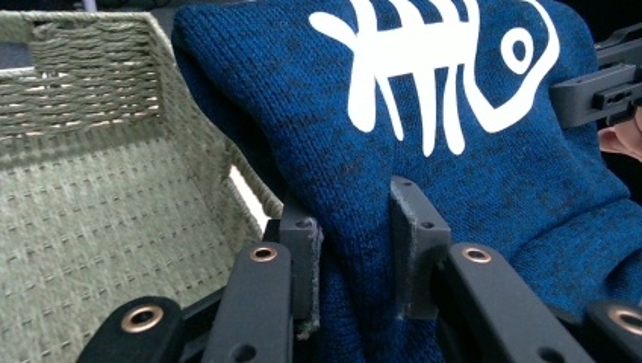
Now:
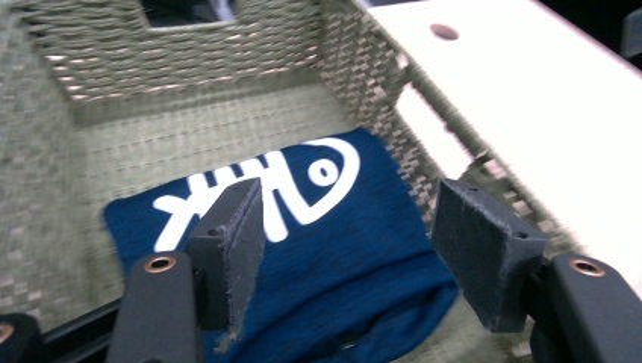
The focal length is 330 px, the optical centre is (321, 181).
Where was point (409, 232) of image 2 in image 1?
hidden
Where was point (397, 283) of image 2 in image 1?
out of view
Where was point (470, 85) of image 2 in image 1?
hidden
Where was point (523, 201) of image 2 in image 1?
hidden
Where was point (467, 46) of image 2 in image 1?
hidden
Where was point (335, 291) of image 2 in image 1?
out of view
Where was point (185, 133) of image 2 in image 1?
out of view
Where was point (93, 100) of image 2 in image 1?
out of view
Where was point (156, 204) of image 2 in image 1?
out of view
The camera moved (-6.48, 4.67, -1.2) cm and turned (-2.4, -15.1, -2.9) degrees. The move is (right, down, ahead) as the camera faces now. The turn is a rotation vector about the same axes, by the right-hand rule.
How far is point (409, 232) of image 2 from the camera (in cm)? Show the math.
Same point in image 1: hidden, so can't triangulate
Depth ≈ 23.6 cm
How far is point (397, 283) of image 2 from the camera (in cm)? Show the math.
Same point in image 1: out of view, so can't triangulate
Depth ≈ 21.4 cm
